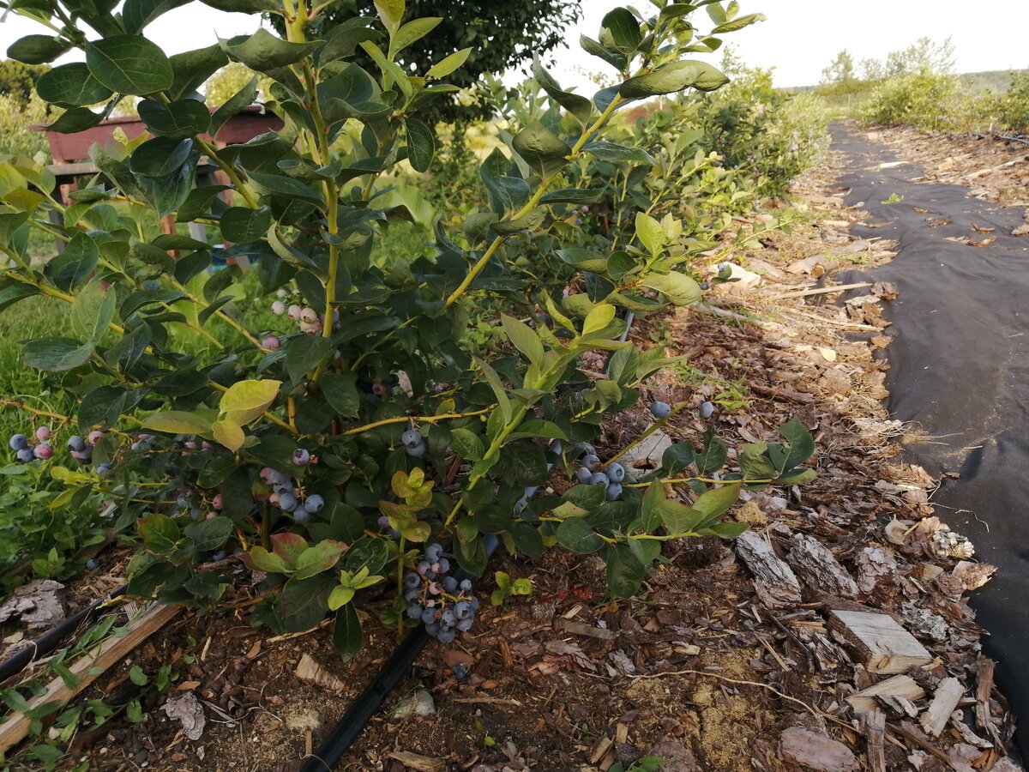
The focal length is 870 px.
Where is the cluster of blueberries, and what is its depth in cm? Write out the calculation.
Pixel: (439, 597)
Opposite edges: (425, 547), (456, 636)
Size in the image = √((456 − 425)² + (636 − 547)²) = 94 px
Physical size ≈ 7.7 cm
Depth = focal length × physical size / size in the image = 870 × 7.7 / 94 = 71.3 cm
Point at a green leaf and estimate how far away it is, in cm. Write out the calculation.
Pixel: (674, 79)
Opposite edges: (618, 88), (721, 73)
Size in the image = √((721 − 618)² + (88 − 73)²) = 104 px
Physical size ≈ 6.4 cm
Depth = focal length × physical size / size in the image = 870 × 6.4 / 104 = 53.5 cm
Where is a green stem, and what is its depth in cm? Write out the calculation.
Pixel: (531, 202)
Opposite edges: (442, 309), (619, 97)
Size in the image = √((619 − 442)² + (309 − 97)²) = 276 px
Physical size ≈ 18.5 cm
Depth = focal length × physical size / size in the image = 870 × 18.5 / 276 = 58.3 cm
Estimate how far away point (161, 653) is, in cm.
74.5
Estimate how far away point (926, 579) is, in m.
0.989
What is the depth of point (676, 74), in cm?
52.9
